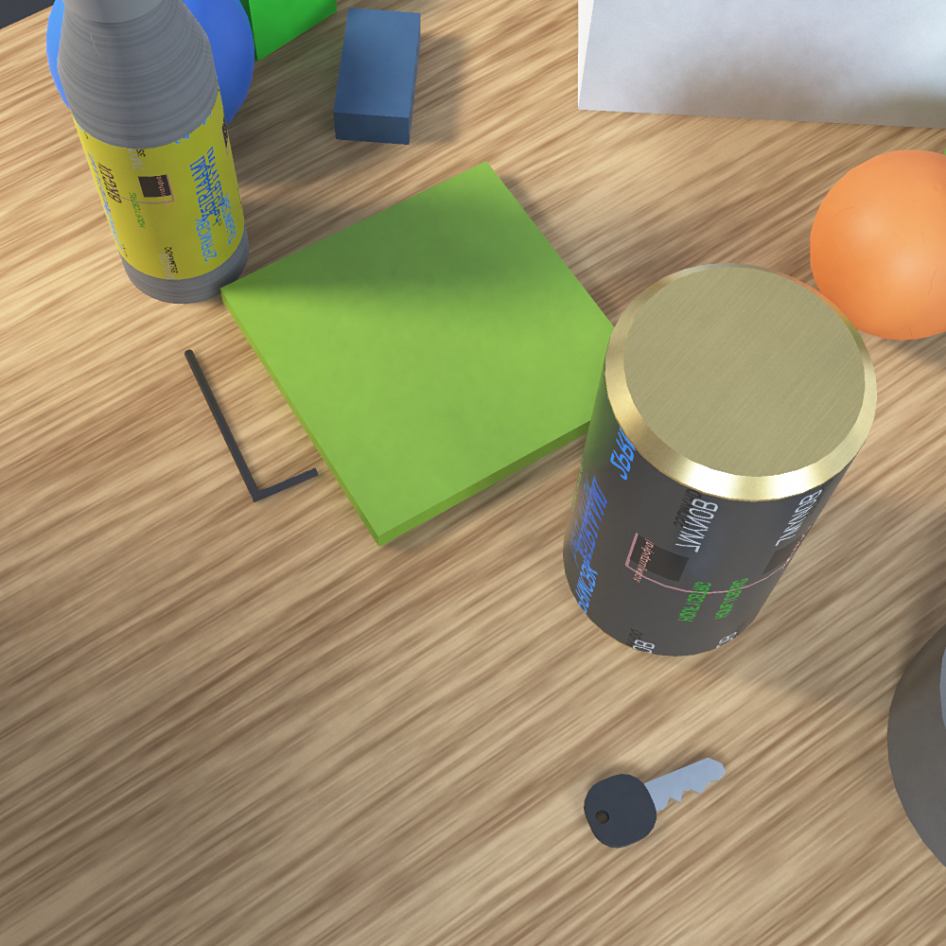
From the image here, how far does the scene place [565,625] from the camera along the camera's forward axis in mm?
432

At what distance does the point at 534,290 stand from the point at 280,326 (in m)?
0.087

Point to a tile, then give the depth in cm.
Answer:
(429, 348), 46.4 cm

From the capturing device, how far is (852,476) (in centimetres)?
45.8

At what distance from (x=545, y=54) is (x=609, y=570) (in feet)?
0.778

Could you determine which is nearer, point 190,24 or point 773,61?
point 190,24

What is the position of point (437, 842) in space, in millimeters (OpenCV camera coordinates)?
(-10, 107, 401)

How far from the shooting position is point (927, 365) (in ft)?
1.566

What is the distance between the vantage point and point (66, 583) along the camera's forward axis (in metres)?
0.433

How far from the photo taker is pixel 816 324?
0.338 meters

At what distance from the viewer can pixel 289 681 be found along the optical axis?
42.1 centimetres

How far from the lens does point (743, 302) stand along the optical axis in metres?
0.341

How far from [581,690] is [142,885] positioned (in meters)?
0.140

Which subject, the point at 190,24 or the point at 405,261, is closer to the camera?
the point at 190,24

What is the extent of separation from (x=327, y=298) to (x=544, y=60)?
139mm

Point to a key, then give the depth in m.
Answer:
(641,800), 0.405 m

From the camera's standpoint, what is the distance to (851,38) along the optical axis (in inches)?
18.99

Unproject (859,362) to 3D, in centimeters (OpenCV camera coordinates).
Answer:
(9.3, -2.7, 33.4)

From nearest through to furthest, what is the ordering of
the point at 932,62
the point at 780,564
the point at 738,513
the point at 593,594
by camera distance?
the point at 738,513, the point at 780,564, the point at 593,594, the point at 932,62
